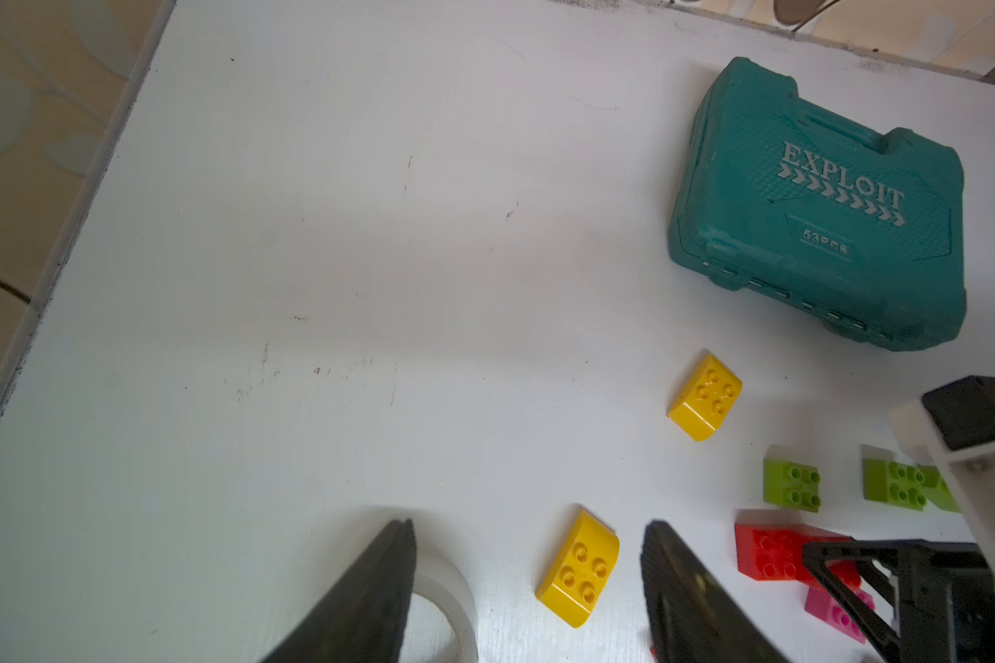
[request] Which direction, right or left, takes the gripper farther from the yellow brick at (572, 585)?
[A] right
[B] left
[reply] B
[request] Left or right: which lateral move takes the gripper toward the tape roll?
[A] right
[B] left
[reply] B
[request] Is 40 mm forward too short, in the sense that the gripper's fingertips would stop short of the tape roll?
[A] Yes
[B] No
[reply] A
